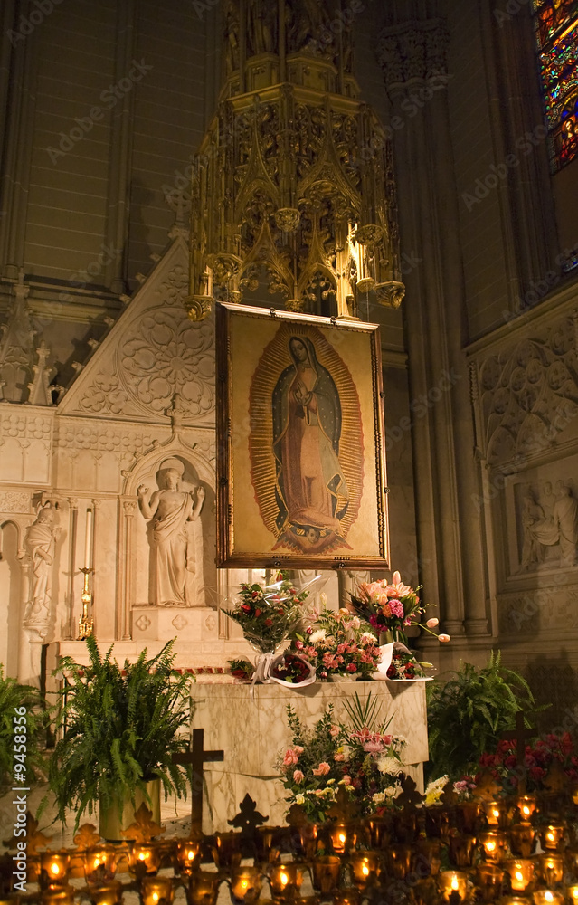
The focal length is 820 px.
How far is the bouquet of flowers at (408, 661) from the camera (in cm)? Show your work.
Opposite edges: (386, 672), (425, 672)
Physical span ≈ 25.6 cm
Span in pixels = 425 - 386 = 39 px
Depth = focal length · physical span / span in pixels = 820 · 25.6 / 39 = 538.3 cm
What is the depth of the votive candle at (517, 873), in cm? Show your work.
Opposite edges: (519, 858), (519, 892)
Physical span ≈ 11.7 cm
Span in pixels = 892 - 858 = 34 px
Depth = focal length · physical span / span in pixels = 820 · 11.7 / 34 = 282.2 cm
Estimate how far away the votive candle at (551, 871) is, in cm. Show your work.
Opposite edges: (550, 852), (550, 887)
Physical span ≈ 12.2 cm
Span in pixels = 887 - 852 = 35 px
Depth = focal length · physical span / span in pixels = 820 · 12.2 / 35 = 285.8 cm
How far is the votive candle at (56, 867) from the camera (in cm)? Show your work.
Opposite edges: (47, 851), (47, 888)
Physical span ≈ 12.7 cm
Span in pixels = 888 - 851 = 37 px
Depth = focal length · physical span / span in pixels = 820 · 12.7 / 37 = 281.5 cm
